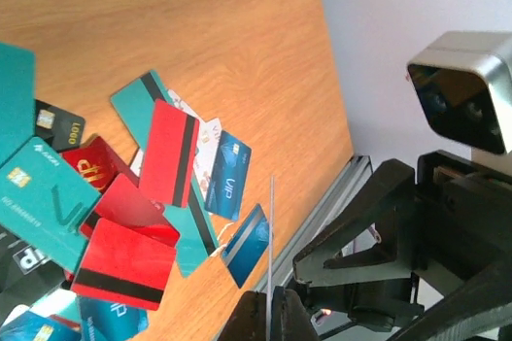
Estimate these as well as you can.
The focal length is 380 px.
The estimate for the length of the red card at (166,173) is 3.3 inches.
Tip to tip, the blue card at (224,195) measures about 3.3 inches.
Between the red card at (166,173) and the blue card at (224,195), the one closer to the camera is the red card.
